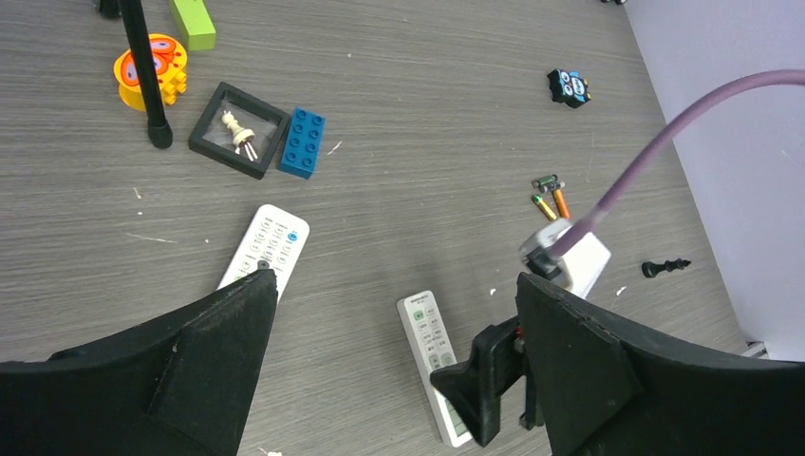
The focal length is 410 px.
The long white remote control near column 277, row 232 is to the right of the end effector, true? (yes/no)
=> no
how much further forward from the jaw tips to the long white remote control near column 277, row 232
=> 14.9 centimetres
